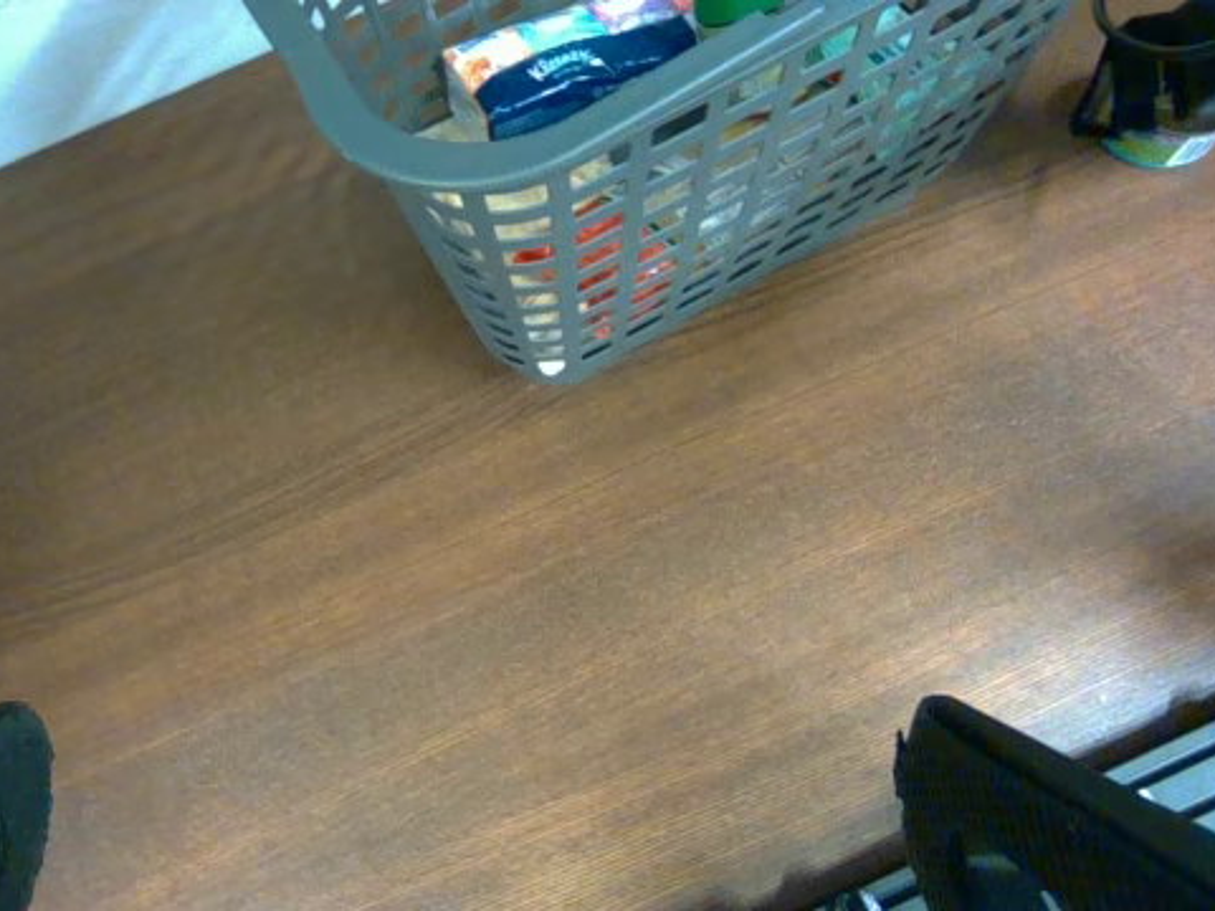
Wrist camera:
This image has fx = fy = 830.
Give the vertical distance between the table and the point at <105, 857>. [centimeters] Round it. 0 centimeters
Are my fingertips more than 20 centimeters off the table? yes
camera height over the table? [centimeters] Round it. 50 centimeters
